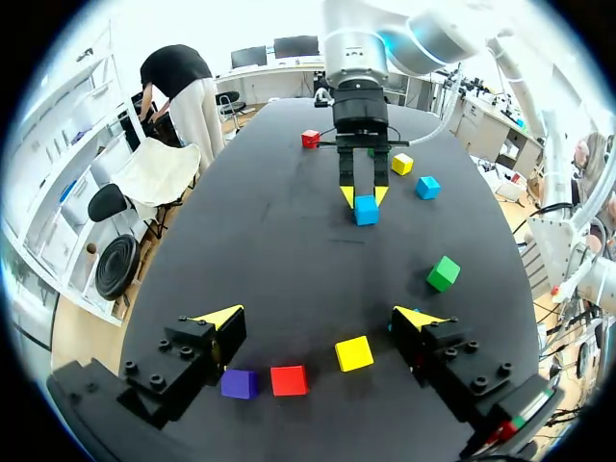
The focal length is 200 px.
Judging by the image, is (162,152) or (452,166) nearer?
(452,166)

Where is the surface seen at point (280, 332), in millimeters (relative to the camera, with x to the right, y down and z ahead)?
(-42, 109, 207)

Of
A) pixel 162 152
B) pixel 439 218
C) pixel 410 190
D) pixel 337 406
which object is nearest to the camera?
pixel 337 406

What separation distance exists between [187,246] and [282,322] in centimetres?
19.7

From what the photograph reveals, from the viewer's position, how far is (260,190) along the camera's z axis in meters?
0.346

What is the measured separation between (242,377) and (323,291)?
138mm

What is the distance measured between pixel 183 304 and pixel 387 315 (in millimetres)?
265

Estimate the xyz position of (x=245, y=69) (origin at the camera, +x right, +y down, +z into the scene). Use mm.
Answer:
(-967, -2237, 1925)

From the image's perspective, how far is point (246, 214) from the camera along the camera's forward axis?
31.2 centimetres

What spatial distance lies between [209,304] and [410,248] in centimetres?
28.5

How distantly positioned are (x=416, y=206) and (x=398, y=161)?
0.101m

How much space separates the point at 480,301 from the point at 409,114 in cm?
68.4

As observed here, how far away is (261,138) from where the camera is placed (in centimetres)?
47.1

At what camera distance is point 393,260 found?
0.259 meters

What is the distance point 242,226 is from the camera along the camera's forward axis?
0.976ft

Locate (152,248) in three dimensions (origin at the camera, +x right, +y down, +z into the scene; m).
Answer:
(-1.214, 0.098, 1.126)

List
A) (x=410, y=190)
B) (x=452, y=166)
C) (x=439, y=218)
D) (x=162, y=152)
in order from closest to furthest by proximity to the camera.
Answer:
(x=439, y=218) → (x=410, y=190) → (x=452, y=166) → (x=162, y=152)

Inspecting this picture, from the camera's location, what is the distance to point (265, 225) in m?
0.298

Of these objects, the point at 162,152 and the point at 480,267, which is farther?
the point at 162,152

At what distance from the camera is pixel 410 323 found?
0.078 metres

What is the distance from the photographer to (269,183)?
0.356 m

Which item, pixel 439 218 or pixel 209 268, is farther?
pixel 439 218

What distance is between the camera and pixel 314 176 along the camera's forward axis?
0.365 meters
